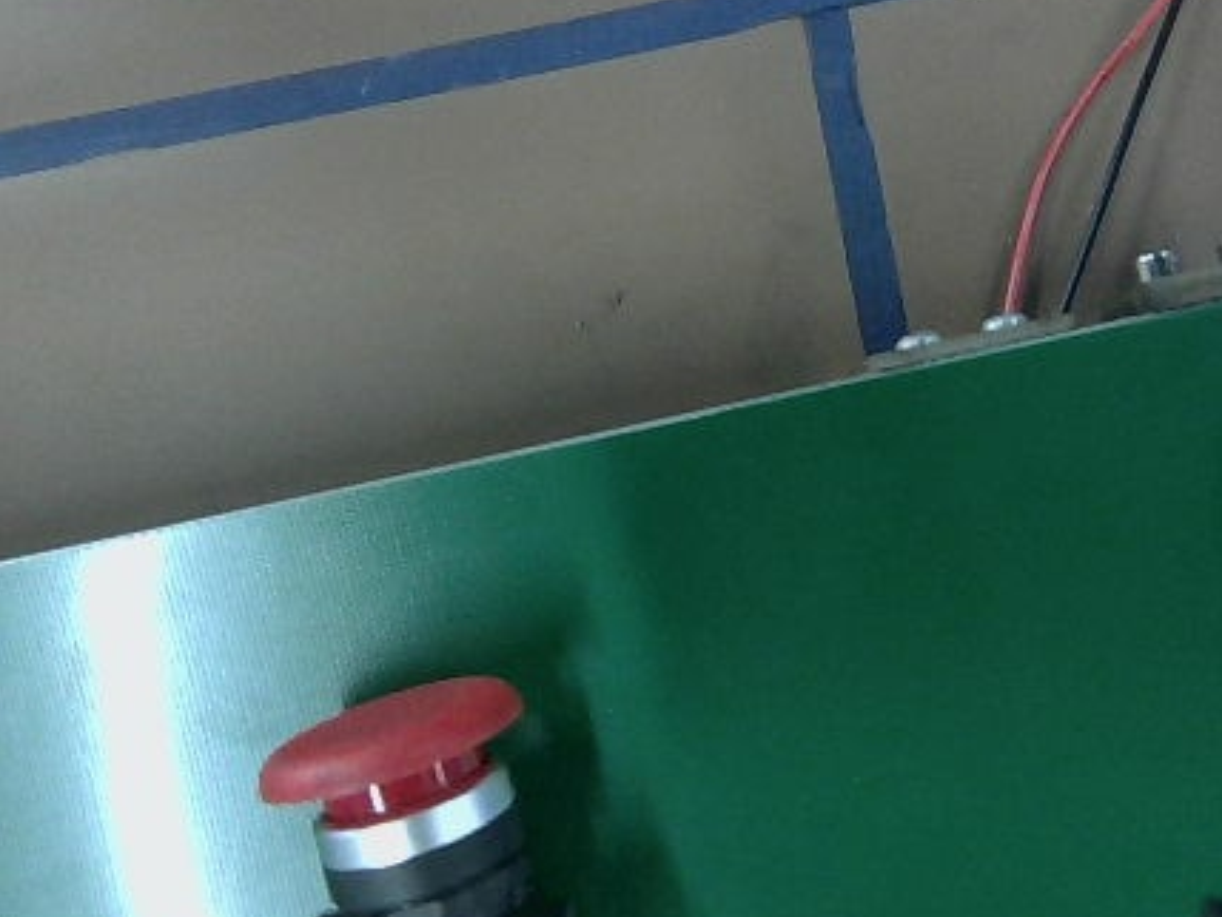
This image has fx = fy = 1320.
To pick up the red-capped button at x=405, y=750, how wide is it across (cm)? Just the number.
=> 1.8
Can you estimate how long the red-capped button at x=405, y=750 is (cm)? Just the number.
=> 4.0
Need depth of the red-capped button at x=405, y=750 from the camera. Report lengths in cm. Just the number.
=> 19.5
